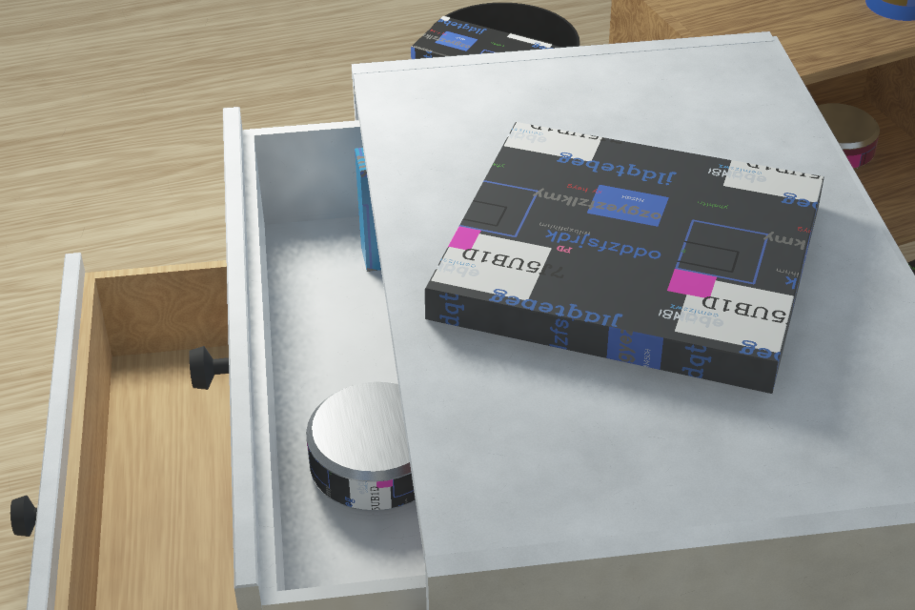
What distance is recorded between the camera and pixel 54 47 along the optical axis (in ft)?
5.935

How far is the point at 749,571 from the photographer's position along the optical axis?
748 mm

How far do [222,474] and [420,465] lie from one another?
0.352 meters

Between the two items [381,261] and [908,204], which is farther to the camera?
[908,204]

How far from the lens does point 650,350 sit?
819 millimetres

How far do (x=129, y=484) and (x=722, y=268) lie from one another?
1.570ft

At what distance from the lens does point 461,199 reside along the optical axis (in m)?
0.949

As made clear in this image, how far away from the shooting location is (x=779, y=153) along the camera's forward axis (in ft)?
3.229

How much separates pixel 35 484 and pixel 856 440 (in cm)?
75.1

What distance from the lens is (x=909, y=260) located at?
1481mm

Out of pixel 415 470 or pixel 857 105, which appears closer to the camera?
pixel 415 470

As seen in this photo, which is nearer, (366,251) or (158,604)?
(158,604)

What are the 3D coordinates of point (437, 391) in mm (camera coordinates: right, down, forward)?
(-11, 48, 816)

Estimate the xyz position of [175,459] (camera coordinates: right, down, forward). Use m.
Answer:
(-0.210, 0.115, 1.099)

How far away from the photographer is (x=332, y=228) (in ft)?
3.663

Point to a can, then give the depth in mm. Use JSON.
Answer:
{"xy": [361, 448], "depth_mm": 894}

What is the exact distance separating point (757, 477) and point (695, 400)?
0.062 meters

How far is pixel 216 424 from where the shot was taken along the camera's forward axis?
1127 millimetres
